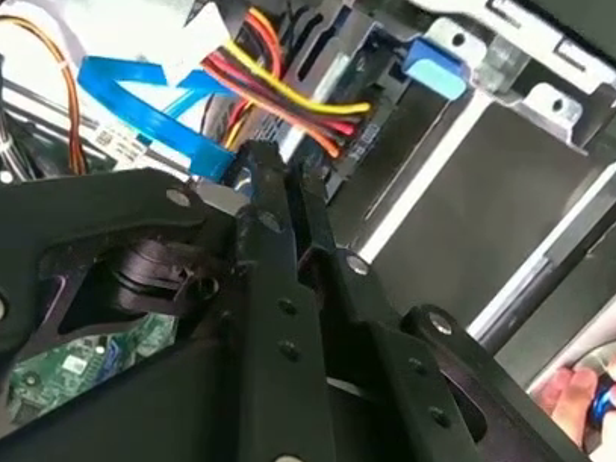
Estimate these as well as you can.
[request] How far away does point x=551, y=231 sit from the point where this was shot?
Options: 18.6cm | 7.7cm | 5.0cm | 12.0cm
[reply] 18.6cm
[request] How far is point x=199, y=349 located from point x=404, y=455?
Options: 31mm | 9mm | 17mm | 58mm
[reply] 31mm
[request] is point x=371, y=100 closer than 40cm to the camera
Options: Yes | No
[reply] Yes
